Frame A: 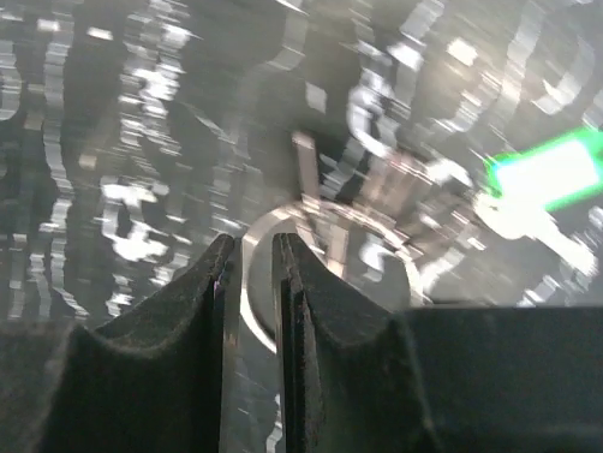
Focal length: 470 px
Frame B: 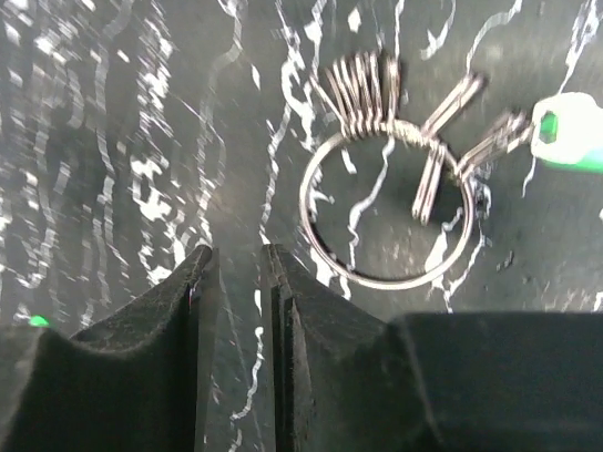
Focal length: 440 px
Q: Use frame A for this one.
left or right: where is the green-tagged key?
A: right
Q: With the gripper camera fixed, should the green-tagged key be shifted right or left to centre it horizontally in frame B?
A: left
